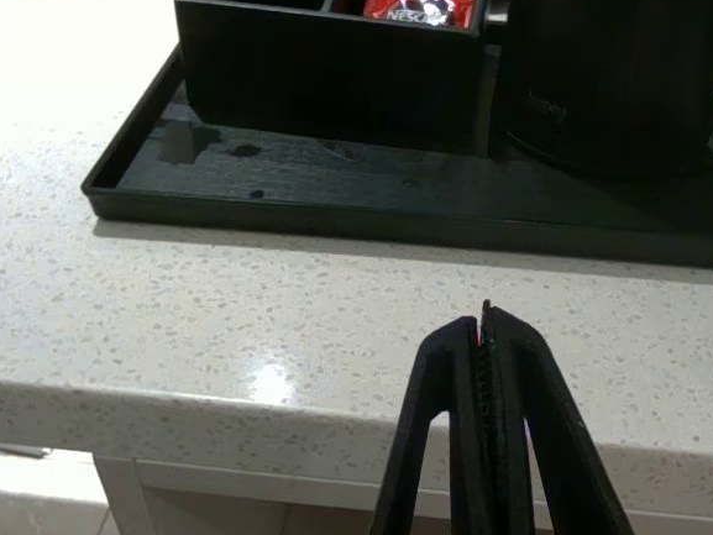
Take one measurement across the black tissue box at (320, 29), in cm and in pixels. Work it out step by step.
Physical size ~ 15.9 cm
Endpoints: (175, 13), (483, 48)
Size in pixels = sqrt((483 - 175)**2 + (48 - 13)**2) = 310 px
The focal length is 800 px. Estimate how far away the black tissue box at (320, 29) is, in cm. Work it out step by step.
Distance from the camera = focal length * physical size / size in pixels = 800 * 15.9 / 310 = 41.0 cm
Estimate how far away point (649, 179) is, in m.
0.40
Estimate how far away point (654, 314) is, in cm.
33.2
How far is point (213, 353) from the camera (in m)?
0.30
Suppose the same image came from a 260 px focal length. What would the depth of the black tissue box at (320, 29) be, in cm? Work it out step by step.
Distance from the camera = focal length * physical size / size in pixels = 260 * 15.9 / 310 = 13.3 cm
